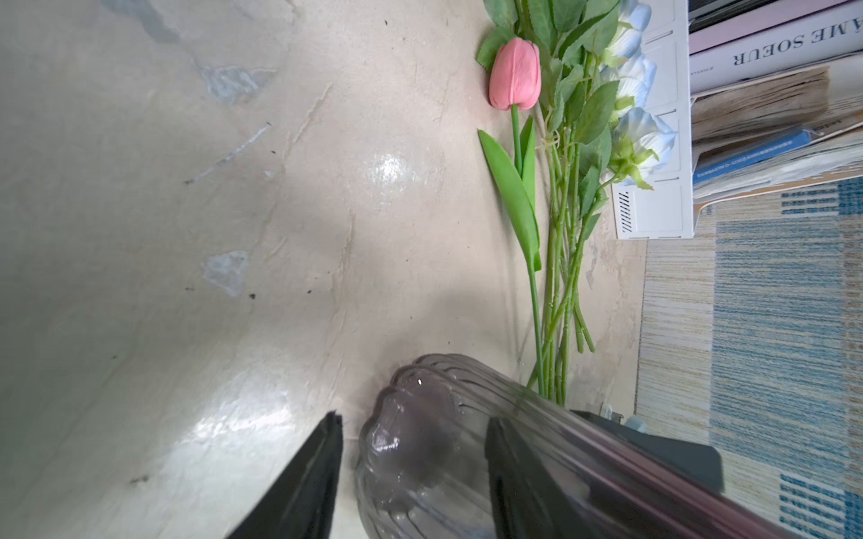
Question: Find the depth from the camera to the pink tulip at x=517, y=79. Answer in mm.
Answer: The camera is 209 millimeters from the pink tulip at x=517, y=79.

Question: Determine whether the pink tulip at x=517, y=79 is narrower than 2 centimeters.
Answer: No.

